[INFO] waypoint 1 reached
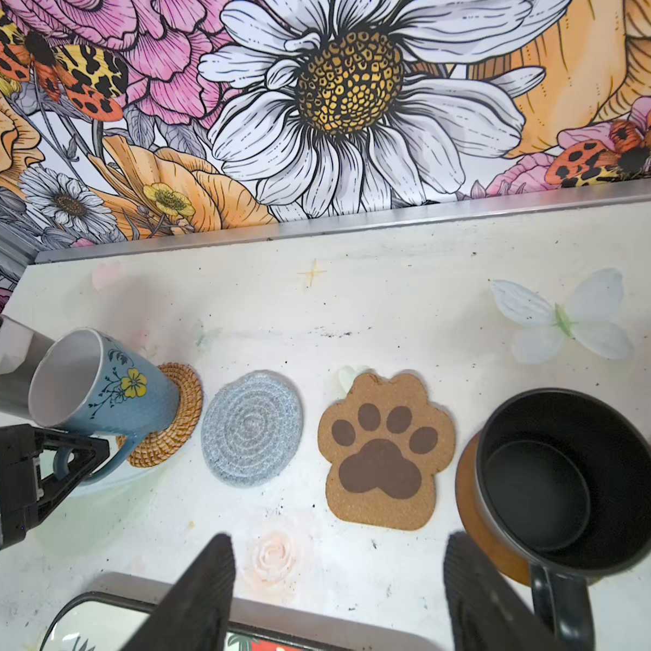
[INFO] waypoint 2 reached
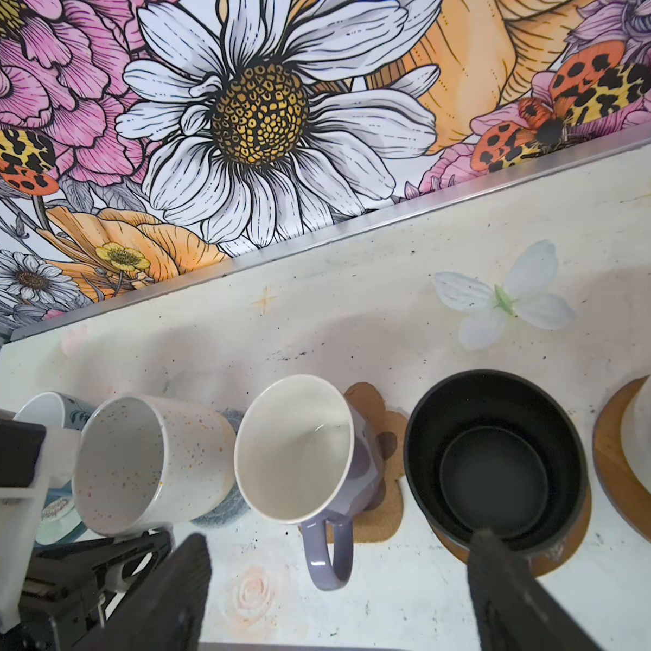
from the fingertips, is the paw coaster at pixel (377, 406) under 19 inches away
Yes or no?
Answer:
yes
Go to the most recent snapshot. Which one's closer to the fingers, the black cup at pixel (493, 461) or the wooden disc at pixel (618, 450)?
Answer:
black cup
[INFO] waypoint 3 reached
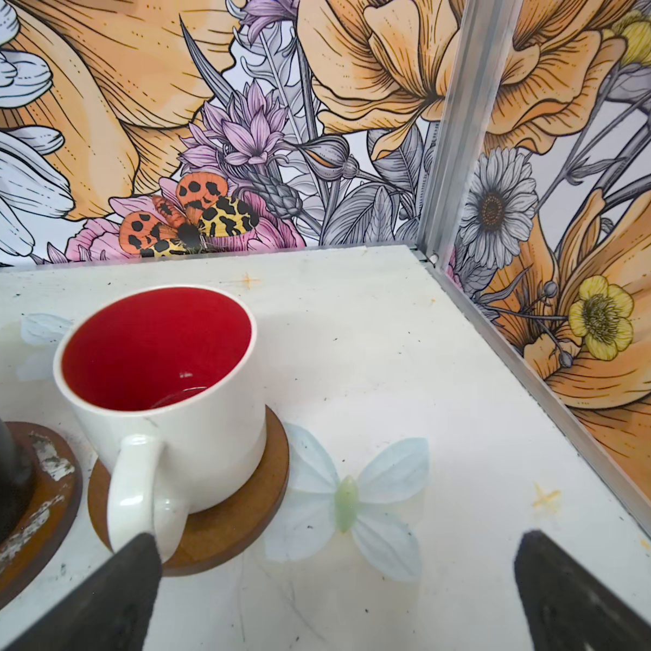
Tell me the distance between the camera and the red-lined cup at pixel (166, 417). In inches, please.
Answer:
5.4
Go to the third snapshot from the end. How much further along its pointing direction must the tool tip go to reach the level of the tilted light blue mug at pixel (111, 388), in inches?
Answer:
7.5
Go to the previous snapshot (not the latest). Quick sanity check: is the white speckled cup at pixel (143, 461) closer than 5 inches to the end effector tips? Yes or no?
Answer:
no
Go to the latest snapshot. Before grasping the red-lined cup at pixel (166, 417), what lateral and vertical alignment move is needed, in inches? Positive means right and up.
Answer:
-2.5, 0.1
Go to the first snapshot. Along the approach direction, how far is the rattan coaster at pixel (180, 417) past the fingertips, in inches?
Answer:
10.0
